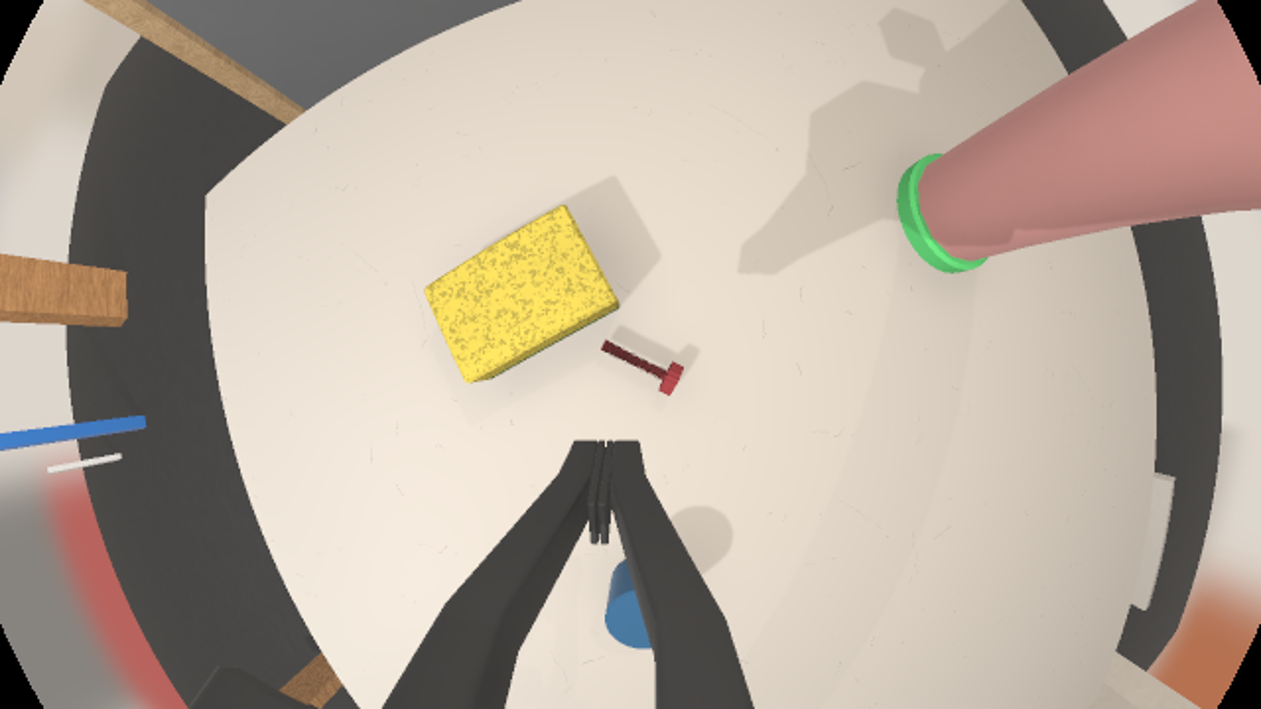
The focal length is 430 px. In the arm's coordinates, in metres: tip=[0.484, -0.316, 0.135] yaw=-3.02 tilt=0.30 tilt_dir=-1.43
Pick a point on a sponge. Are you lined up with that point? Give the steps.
Sponge: pixel (521, 296)
Going straight down, the gripper lands at: (623, 413)
Offset right in the picture ≈ -0.053 m
Offset up in the picture ≈ 0.069 m
Picture right, in the arm's axes = (cos(yaw), sin(yaw)) = (cos(-3.02), sin(-3.02)) = (-0.993, -0.121)
Picture up, in the arm's axes = (-sin(yaw), cos(yaw)) = (0.121, -0.993)
Move = offset right × picture right + offset up × picture up = -0.053 × (-0.993, -0.121) + 0.069 × (0.121, -0.993) = (0.061, -0.062) m
New position = tip + move = (0.484, -0.316) + (0.061, -0.062) = (0.545, -0.378) m
Length of the move = √(0.061² + (-0.062)²) = 0.087 m
Lined up (within 0.02 m)? 0.087 ≥ 0.02, so no
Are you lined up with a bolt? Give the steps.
Bolt: pixel (666, 377)
Going straight down, the gripper lands at: (623, 413)
Offset right in the picture ≈ 0.026 m
Offset up in the picture ≈ 0.023 m
Picture right, in the arm's axes = (cos(yaw), sin(yaw)) = (cos(-3.02), sin(-3.02)) = (-0.993, -0.121)
Picture up, in the arm's axes = (-sin(yaw), cos(yaw)) = (0.121, -0.993)
Move = offset right × picture right + offset up × picture up = 0.026 × (-0.993, -0.121) + 0.023 × (0.121, -0.993) = (-0.023, -0.026) m
New position = tip + move = (0.484, -0.316) + (-0.023, -0.026) = (0.461, -0.342) m
Length of the move = √((-0.023)² + (-0.026)²) = 0.035 m
Lined up (within 0.02 m)? 0.035 ≥ 0.02, so no
